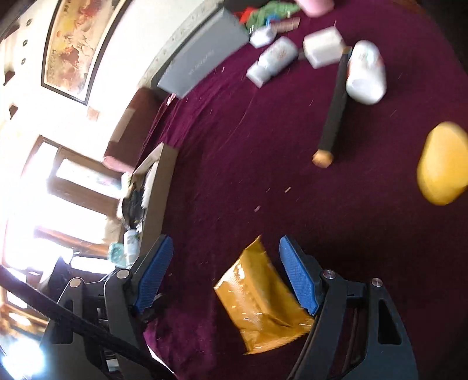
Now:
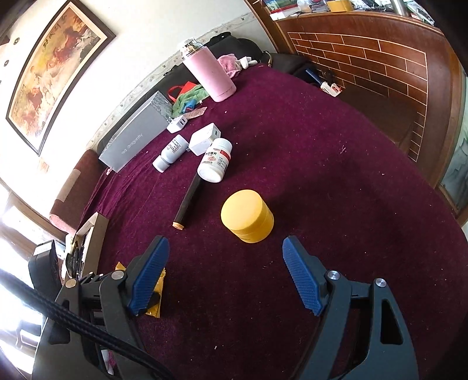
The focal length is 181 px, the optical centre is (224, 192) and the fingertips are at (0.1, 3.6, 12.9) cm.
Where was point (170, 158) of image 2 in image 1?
[274, 67]
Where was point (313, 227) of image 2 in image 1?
out of view
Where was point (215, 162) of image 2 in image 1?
[375, 70]
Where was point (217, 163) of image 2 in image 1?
[378, 72]
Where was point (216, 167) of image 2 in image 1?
[378, 77]
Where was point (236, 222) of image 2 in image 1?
[453, 175]
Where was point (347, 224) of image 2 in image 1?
out of view
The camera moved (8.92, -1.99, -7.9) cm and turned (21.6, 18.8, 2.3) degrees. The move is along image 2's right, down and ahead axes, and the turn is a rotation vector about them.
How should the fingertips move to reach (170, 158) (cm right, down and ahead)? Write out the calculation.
In image 1: (274, 67)
Lens distortion: too large to triangulate
Depth ≈ 32.6 cm
Right of the camera ≈ -10.2 cm
Down from the camera ≈ -6.3 cm
From the fingertips = (right, down, depth) - fingertips = (-10.2, -6.3, 32.6) - (0.1, 3.6, 12.9) = (-10.3, -9.9, 19.7) cm
Between the fingers? no
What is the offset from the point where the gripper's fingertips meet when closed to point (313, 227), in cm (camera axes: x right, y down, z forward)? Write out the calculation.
In image 1: out of view, so can't triangulate
Depth ≈ 13.3 cm
Right of the camera ≈ 7.2 cm
Down from the camera ≈ 2.9 cm
From the fingertips = (right, down, depth) - fingertips = (7.2, 2.9, 13.3) - (0.1, 3.6, 12.9) = (7.1, -0.7, 0.4) cm
Between the fingers? no
